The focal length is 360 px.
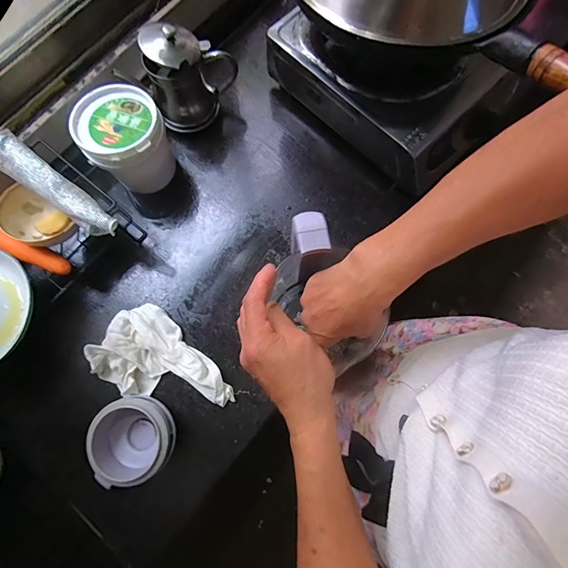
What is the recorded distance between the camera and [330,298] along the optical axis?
1.085 ft

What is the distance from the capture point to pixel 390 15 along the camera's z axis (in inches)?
16.77

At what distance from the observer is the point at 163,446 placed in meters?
0.499

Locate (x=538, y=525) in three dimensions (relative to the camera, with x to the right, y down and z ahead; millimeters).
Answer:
(121, 115, 169)

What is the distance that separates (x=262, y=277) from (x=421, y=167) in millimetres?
383

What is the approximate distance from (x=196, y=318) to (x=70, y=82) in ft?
1.364

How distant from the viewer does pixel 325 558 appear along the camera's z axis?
0.260 metres

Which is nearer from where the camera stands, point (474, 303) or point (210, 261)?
point (210, 261)

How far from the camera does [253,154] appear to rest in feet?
2.148

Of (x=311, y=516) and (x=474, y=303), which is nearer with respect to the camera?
(x=311, y=516)

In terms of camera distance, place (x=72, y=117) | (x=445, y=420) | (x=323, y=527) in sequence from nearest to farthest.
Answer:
1. (x=323, y=527)
2. (x=445, y=420)
3. (x=72, y=117)

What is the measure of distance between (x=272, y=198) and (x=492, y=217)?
425 mm

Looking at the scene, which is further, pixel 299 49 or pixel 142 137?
pixel 299 49

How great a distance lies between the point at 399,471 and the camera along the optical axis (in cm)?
30.6

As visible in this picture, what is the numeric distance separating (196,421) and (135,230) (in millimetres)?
337

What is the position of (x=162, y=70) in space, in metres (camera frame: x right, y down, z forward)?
(-0.182, -0.321, 0.533)

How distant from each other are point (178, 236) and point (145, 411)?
11.32 inches

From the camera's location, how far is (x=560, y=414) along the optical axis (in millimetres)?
199

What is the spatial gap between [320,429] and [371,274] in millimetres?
134

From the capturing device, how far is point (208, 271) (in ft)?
1.983

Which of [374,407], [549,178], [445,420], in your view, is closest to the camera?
[549,178]

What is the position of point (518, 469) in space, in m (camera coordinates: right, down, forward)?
(0.135, 0.107, 0.205)

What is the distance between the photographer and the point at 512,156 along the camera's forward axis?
241 millimetres
